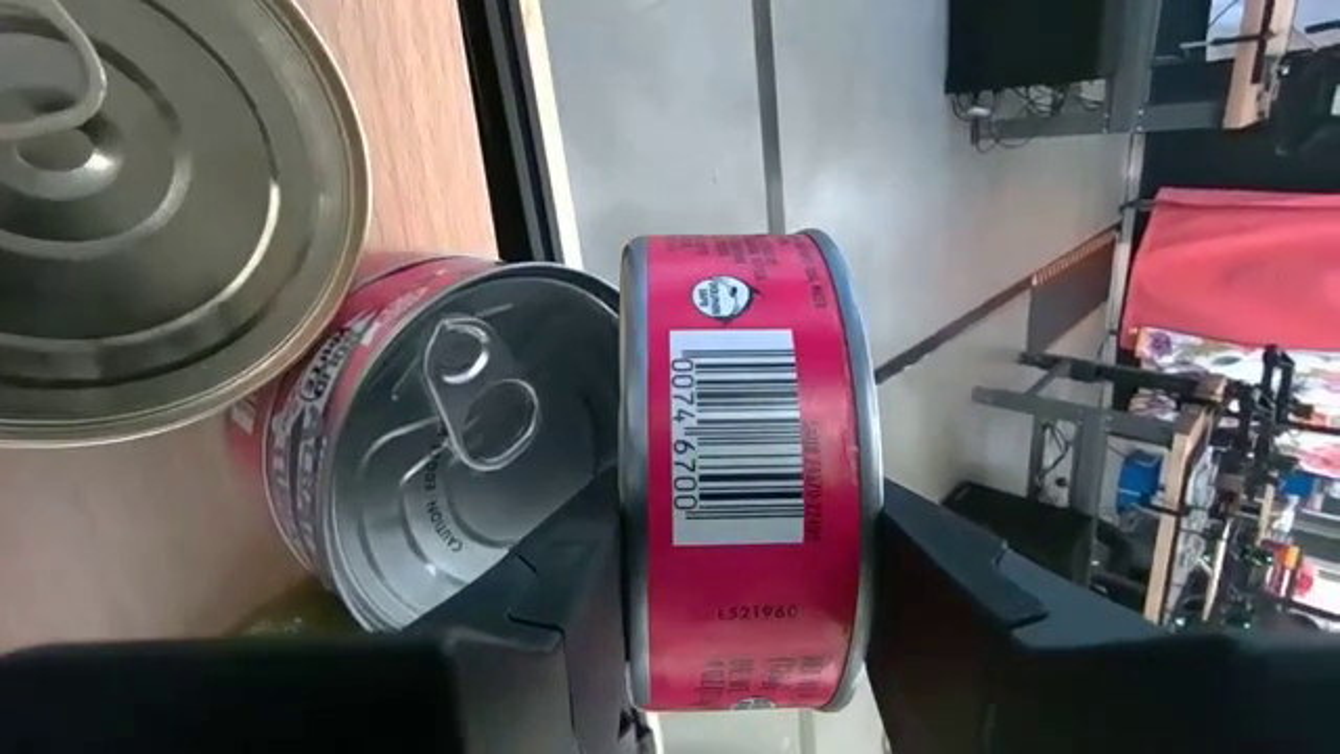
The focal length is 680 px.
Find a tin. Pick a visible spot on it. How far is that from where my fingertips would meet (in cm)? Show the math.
Where the fingertips would meet: pixel (746, 493), depth ≈ 10.9 cm
Tin: pixel (750, 491), depth ≈ 8.5 cm
Forward = object depth − fingertip depth = 8.5 − 10.9 = -2.4 cm
Right of the fingertips ≈ -0.2 cm
Down from the fingertips ≈ -0.4 cm
Total distance = √(forward² + right² + down²) = √((-2.4)² + (-0.2)² + (-0.4)²) = 2.4 cm
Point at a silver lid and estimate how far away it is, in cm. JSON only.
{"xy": [183, 206], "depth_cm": 11.6}
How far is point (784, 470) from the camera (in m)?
0.086
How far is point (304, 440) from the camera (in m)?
0.122
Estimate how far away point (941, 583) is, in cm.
6.9
